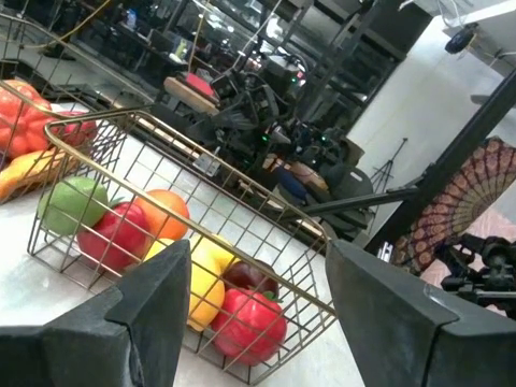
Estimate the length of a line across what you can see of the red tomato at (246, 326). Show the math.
Actual size ~ 6.1 cm
Opposite edges: (219, 314), (282, 342)
Size in pixels = sqrt((282 - 219)**2 + (342 - 314)**2) = 69 px
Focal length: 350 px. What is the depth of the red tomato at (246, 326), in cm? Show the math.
Depth = focal length * actual size / size in pixels = 350 * 6.1 / 69 = 30.9 cm
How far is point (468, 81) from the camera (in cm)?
399.1
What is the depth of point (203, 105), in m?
2.030
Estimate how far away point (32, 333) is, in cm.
3.5
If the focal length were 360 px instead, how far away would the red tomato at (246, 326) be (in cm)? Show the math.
Depth = focal length * actual size / size in pixels = 360 * 6.1 / 69 = 31.8 cm
